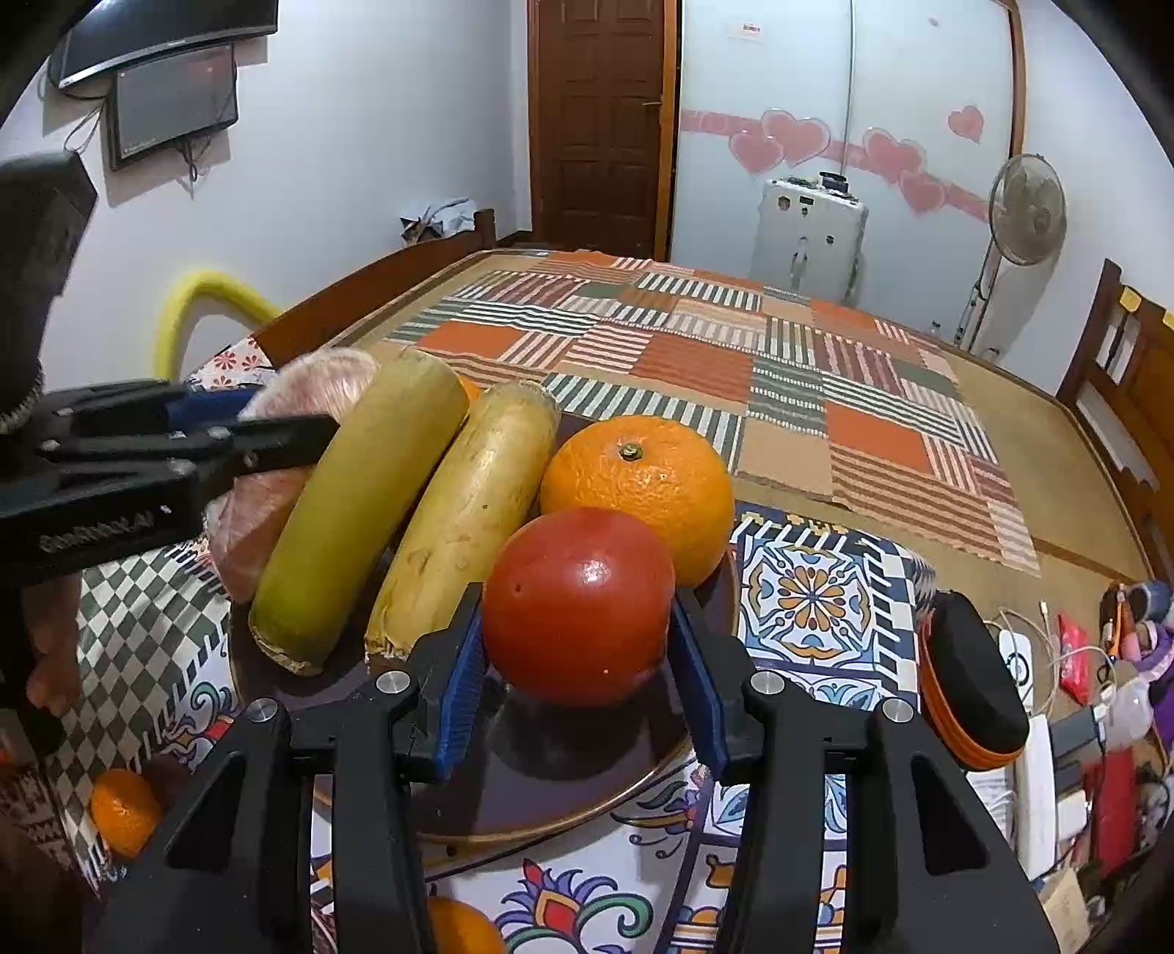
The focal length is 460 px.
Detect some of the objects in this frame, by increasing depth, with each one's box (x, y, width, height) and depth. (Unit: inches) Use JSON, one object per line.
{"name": "dark brown plate", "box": [229, 554, 508, 291], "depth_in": 4.4}
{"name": "green cylindrical vegetable", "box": [249, 349, 219, 326], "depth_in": 5.0}
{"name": "orange fruit", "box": [539, 415, 195, 172], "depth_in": 5.2}
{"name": "green cylindrical vegetable", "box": [366, 382, 193, 277], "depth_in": 5.4}
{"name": "patchwork mat", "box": [387, 252, 652, 323], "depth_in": 23.8}
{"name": "white suitcase", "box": [750, 172, 118, 131], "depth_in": 47.3}

